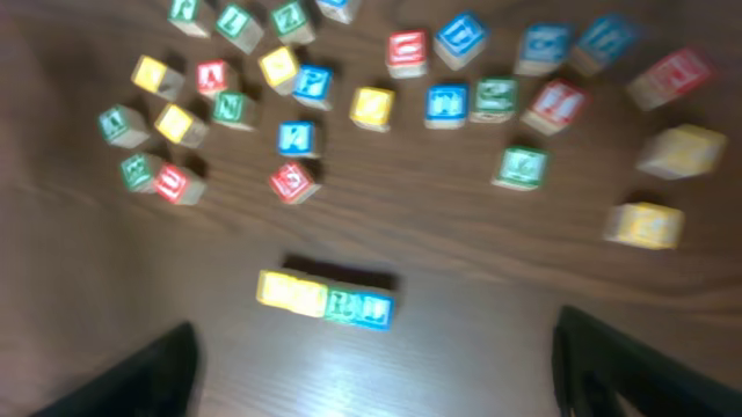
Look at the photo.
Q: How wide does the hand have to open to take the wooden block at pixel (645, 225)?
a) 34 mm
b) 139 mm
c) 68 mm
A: a)
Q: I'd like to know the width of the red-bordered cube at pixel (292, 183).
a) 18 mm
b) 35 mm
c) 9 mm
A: b)
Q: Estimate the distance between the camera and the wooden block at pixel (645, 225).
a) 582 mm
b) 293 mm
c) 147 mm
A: b)
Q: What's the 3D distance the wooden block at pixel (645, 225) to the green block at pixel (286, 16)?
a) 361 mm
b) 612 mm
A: a)
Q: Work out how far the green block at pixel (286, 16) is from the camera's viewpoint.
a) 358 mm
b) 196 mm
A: a)
